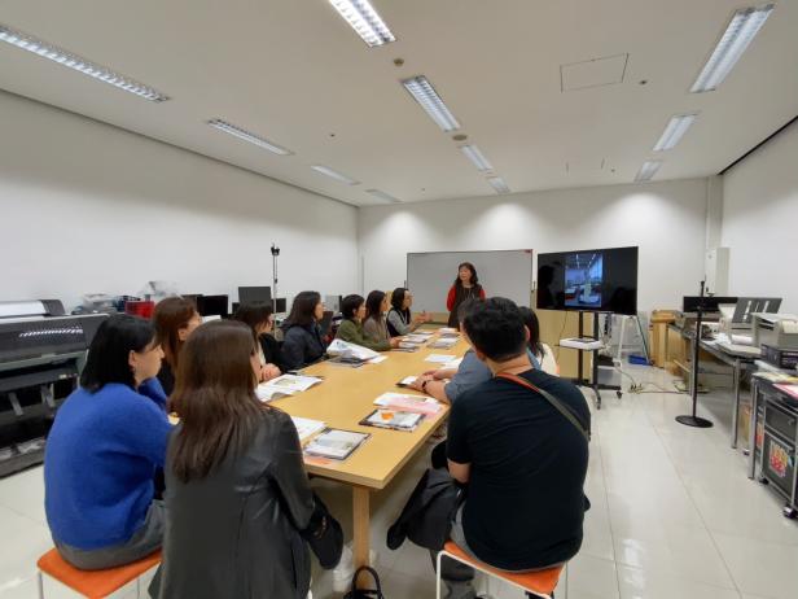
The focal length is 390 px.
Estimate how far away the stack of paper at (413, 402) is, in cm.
198.4
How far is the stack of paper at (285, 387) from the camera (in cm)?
229.9
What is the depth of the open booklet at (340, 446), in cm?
151.0
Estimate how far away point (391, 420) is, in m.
1.75
